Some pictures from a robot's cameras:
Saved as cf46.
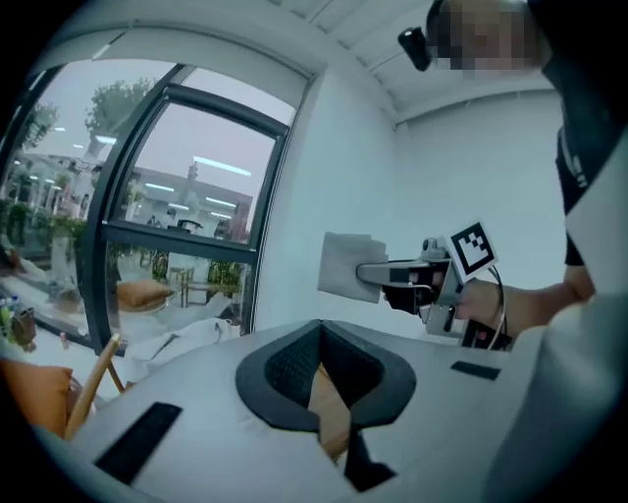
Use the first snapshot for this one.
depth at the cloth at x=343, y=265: 231 millimeters.
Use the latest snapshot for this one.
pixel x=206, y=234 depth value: 645 millimeters.
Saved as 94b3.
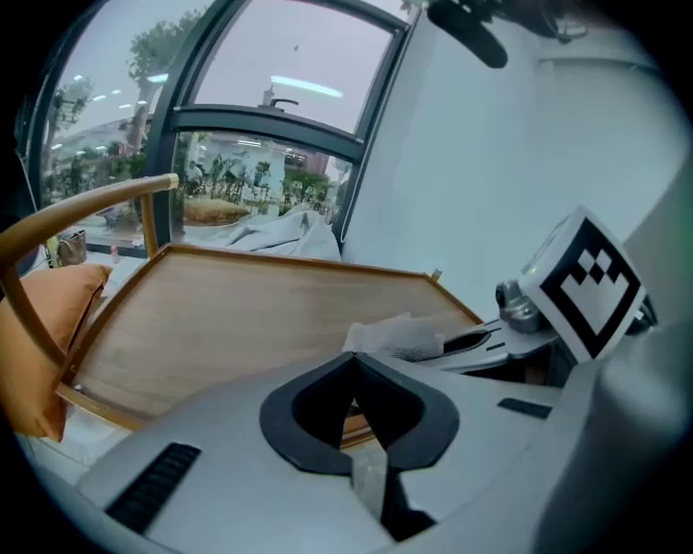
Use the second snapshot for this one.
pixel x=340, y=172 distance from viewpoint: 702 millimeters.
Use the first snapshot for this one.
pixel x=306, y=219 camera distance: 627 millimeters.
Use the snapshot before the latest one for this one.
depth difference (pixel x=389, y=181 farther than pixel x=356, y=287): 855 millimeters.
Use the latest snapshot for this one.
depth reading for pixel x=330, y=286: 287 millimeters.
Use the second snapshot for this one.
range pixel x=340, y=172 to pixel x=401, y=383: 835 millimeters.
